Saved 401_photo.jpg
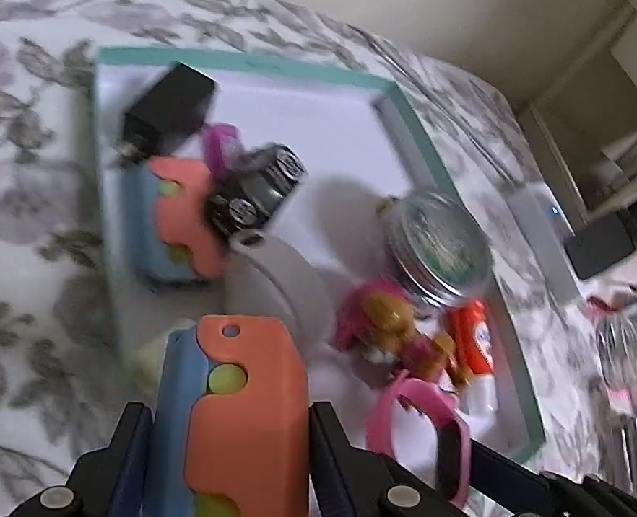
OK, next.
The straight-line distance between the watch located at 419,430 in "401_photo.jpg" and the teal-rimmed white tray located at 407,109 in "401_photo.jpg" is 234 mm.
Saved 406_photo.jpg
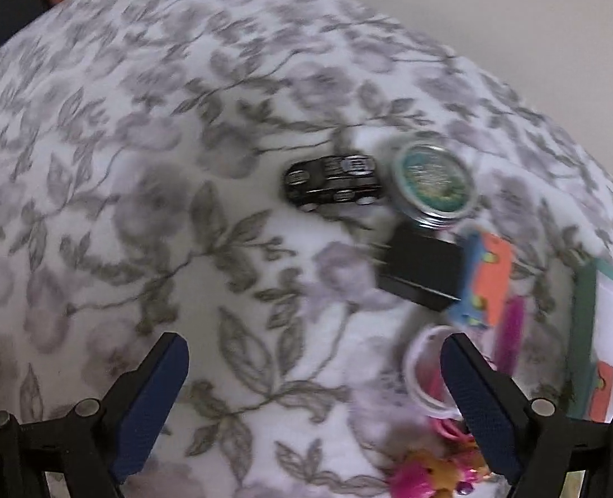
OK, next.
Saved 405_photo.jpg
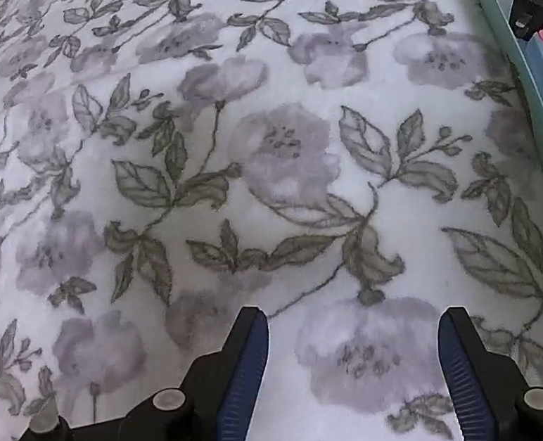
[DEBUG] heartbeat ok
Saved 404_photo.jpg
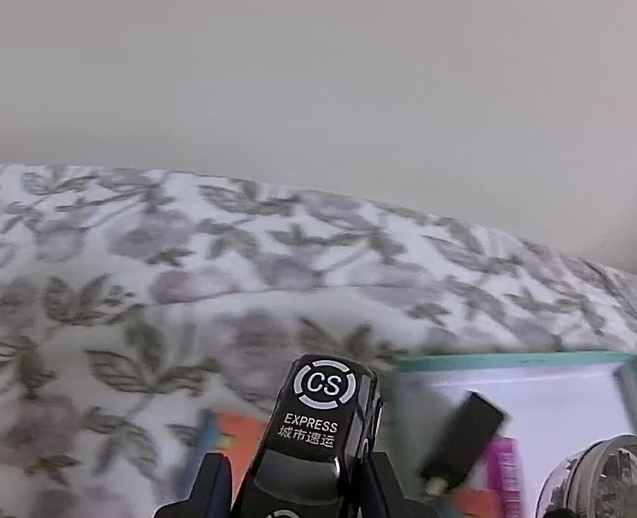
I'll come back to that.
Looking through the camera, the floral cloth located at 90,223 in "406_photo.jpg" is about 222 mm away.
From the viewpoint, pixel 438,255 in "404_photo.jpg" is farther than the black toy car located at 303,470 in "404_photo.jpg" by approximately 297 mm.
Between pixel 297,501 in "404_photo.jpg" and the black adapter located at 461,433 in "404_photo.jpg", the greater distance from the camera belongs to the black adapter located at 461,433 in "404_photo.jpg".
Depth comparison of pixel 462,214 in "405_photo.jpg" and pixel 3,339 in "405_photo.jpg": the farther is pixel 3,339 in "405_photo.jpg".
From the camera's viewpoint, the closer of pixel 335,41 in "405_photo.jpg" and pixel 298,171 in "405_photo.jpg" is pixel 298,171 in "405_photo.jpg".
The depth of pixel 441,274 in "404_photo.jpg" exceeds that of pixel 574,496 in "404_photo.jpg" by 260 mm.
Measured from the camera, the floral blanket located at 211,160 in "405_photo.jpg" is 264 mm away.
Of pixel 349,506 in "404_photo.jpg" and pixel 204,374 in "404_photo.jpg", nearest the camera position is pixel 349,506 in "404_photo.jpg".
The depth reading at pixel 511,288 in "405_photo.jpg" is 189 mm.
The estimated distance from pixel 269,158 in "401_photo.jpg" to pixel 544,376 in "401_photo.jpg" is 264 mm.
